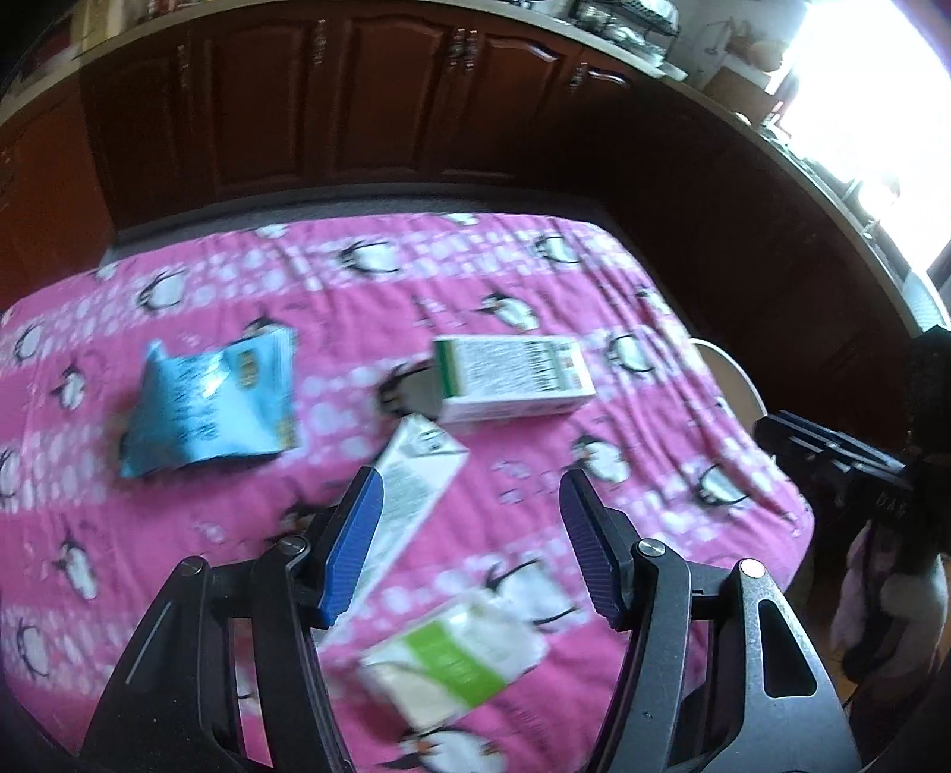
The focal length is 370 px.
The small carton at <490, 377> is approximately 5.5cm in width.
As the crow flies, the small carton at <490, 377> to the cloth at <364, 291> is 12.7cm.
